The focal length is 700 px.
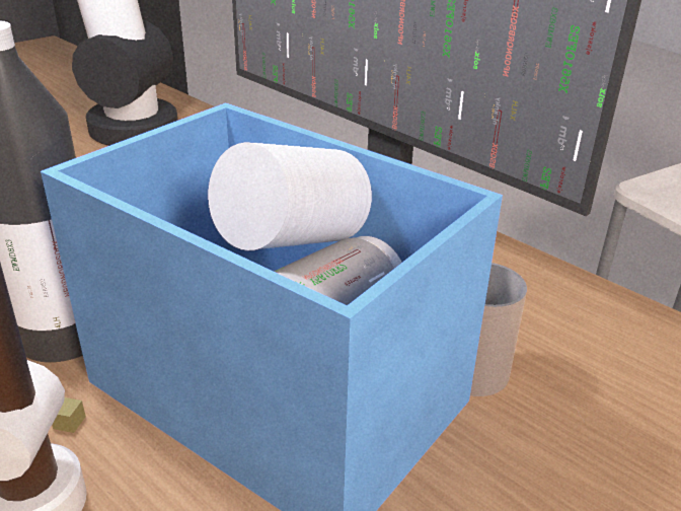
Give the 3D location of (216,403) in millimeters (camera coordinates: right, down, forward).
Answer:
(-95, 114, 546)

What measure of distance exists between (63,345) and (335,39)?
0.465m

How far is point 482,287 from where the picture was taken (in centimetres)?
58.1

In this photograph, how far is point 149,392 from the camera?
60.9 cm

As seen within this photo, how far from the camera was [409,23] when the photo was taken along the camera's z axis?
0.763 m

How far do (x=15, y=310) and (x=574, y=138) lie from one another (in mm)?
555

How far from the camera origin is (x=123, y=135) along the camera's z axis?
111.2cm

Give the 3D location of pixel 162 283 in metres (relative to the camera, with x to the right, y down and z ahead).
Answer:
(-0.129, 0.020, 0.519)

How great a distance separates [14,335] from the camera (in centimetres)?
46.4

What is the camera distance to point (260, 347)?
477mm

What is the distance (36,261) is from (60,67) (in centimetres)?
93.9

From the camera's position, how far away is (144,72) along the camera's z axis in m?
1.077

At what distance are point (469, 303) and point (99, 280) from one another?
30.0 cm

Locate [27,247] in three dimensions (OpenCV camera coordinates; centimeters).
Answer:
(-27.3, -0.7, 62.9)

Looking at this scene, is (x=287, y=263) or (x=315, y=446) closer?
(x=315, y=446)

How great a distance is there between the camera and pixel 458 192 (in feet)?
1.829

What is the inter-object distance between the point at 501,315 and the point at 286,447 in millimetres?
226

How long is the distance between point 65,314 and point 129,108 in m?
0.533

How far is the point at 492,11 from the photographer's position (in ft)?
2.246
